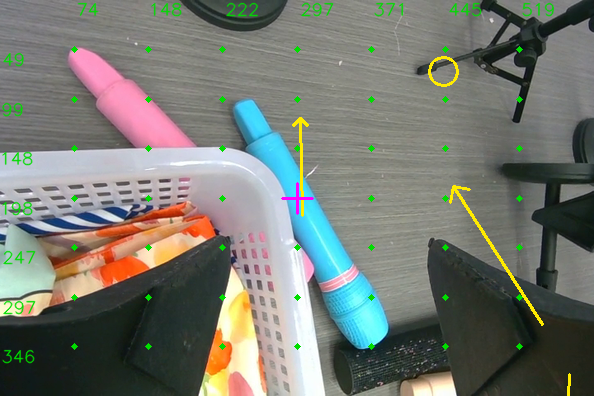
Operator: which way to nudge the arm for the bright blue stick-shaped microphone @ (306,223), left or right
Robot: Left.
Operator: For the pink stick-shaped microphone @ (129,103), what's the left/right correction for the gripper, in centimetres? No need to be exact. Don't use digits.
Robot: Left by fourteen centimetres.
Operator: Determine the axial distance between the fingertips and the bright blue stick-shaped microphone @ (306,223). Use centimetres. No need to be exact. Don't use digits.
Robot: Nine centimetres.
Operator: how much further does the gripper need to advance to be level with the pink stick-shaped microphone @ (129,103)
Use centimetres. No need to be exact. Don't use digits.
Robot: Thirteen centimetres.
